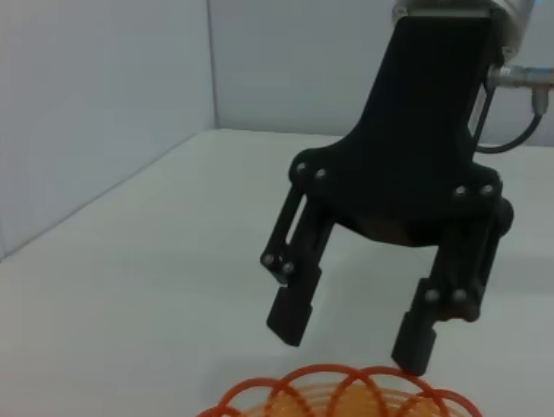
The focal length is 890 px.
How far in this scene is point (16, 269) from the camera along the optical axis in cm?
65.0

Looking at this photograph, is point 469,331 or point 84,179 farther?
point 84,179

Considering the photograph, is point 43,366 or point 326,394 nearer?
point 326,394

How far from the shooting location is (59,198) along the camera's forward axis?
0.728m

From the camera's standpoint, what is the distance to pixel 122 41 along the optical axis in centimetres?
79.1

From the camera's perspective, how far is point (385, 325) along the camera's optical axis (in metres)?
0.557

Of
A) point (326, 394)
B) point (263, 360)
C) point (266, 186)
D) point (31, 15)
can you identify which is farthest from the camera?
point (266, 186)

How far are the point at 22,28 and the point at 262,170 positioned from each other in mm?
271

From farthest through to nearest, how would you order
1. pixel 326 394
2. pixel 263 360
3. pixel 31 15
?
pixel 31 15, pixel 263 360, pixel 326 394

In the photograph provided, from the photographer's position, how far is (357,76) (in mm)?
936

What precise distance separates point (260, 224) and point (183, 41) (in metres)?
0.269

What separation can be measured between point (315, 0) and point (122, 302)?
1.466 feet

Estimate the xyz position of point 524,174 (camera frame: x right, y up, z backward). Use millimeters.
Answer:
(226, 31, -819)

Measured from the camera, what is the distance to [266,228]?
71.3 centimetres

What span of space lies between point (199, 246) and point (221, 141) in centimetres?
28.2

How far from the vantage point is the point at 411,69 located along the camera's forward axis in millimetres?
380

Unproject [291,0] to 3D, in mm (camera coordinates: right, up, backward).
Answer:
(15, 214, -926)

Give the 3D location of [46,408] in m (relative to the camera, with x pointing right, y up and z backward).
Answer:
(-0.125, -0.108, -0.481)

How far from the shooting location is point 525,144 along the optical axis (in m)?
0.903

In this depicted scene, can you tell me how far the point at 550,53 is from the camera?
86.9 centimetres

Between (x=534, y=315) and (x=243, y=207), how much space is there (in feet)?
0.929

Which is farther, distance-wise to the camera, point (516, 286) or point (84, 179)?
point (84, 179)

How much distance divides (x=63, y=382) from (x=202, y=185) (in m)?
0.337
